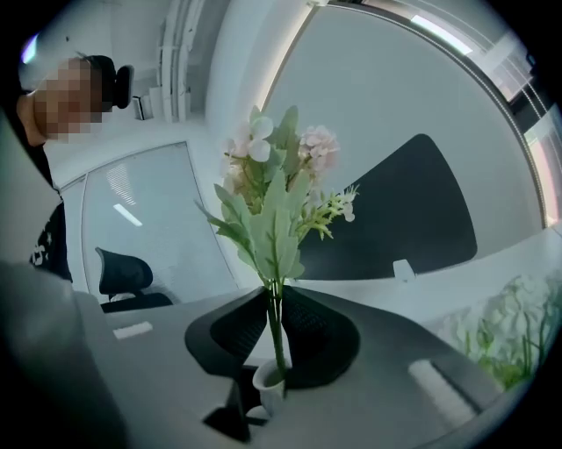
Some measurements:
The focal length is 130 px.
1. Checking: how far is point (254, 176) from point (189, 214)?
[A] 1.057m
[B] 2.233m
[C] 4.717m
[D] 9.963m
A
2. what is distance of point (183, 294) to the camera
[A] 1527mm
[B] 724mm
B
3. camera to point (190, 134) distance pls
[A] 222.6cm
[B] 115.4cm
B
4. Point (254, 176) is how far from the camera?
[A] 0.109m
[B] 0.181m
A
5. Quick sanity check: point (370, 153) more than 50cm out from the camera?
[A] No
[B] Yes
A
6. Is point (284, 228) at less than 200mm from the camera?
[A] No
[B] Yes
B
